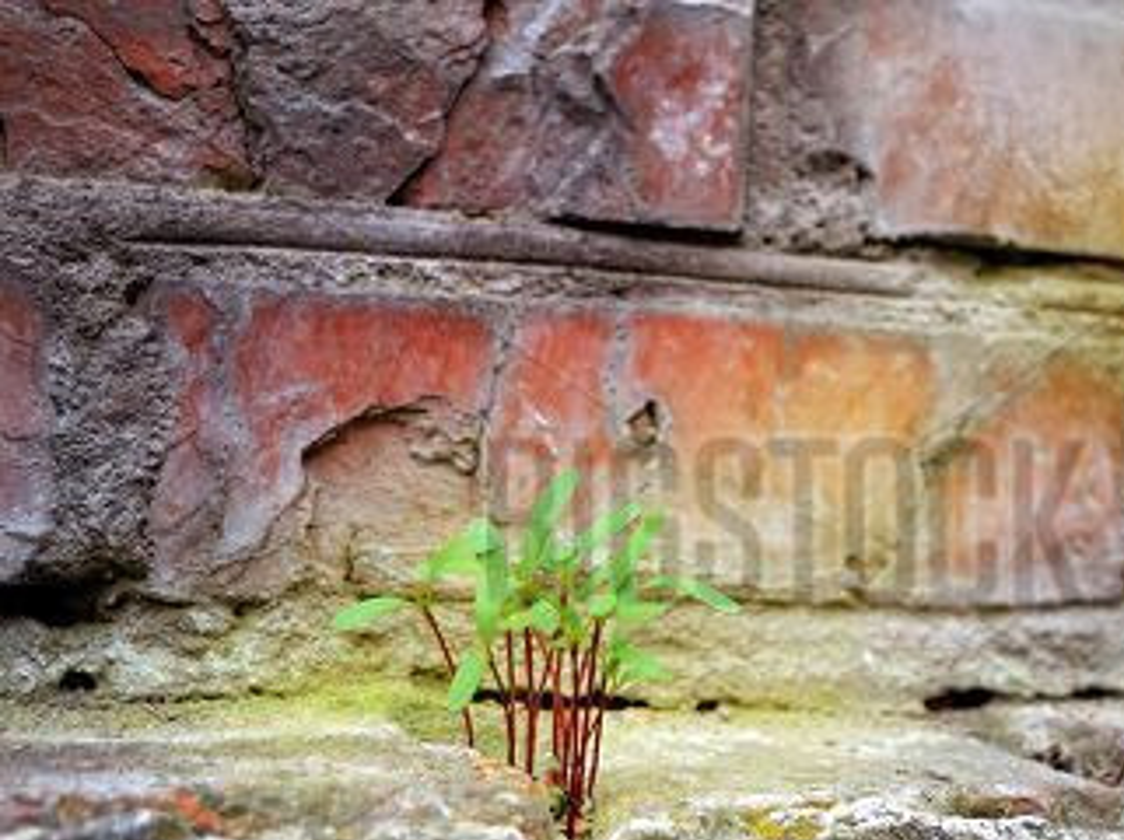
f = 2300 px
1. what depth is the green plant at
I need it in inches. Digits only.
19.5
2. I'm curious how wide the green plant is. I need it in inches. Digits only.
3.0
